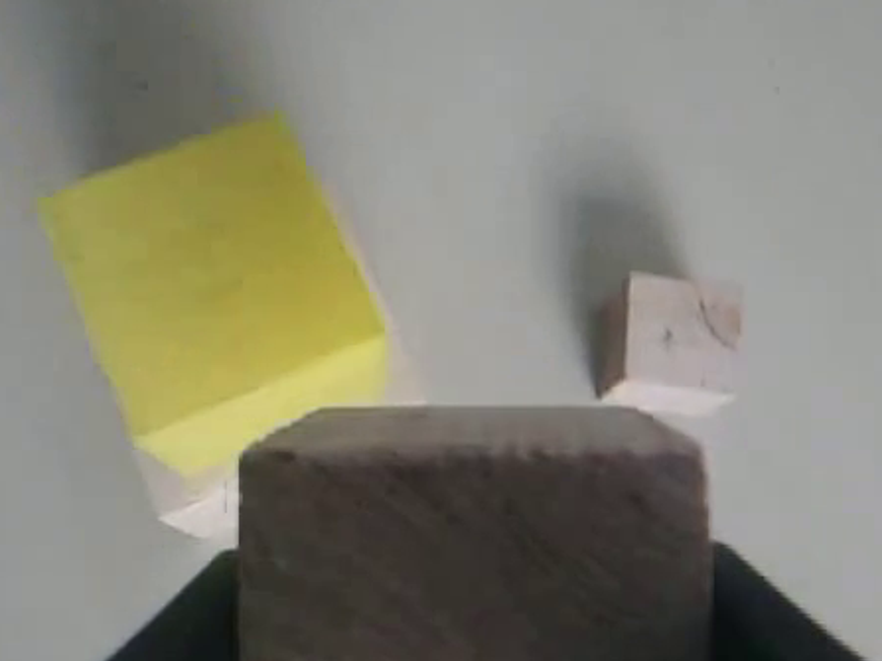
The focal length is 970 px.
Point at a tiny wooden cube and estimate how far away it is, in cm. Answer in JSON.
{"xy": [671, 328], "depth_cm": 33.6}
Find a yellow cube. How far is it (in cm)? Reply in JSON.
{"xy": [216, 279], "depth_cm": 22.1}
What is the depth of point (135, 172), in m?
0.23
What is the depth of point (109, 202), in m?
0.22
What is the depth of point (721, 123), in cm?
40.4
